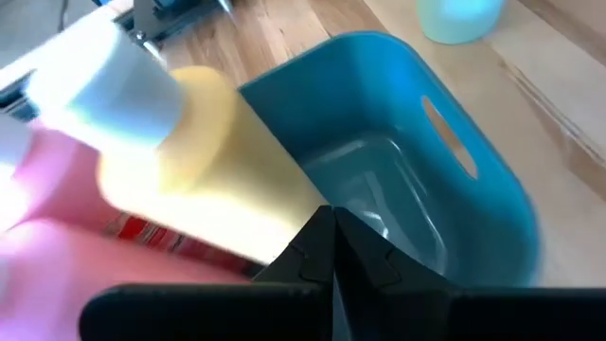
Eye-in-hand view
Which has the larger depth value, the pink bottle @ x=57, y=236 or pixel x=559, y=19?
pixel x=559, y=19
Which has the larger depth value, pixel x=83, y=99 or pixel x=422, y=236?
pixel x=422, y=236
How long would a straight line from the pink bottle @ x=57, y=236 to pixel x=559, y=19 be in centimetres? Digits only.
30.3
Where along the depth axis is pixel x=313, y=80, counting from the camera in centimetres? Digits only.
17.6
